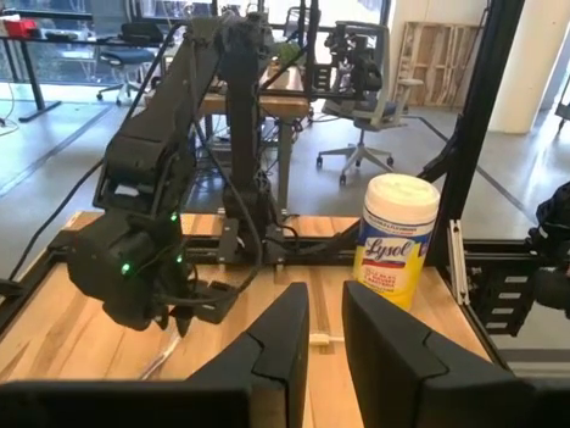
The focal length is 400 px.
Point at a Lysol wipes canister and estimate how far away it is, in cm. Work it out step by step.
Location: (402, 196)
Edge pixels: (359, 230), (427, 247)
Size in the image = sqrt((427 - 359)^2 + (247 - 230)^2) = 70 px
True size ≈ 10.1 cm
Depth = focal length * true size / size in the image = 400 * 10.1 / 70 = 57.7 cm
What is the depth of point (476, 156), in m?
0.663
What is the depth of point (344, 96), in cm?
201.3
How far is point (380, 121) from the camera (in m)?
2.956
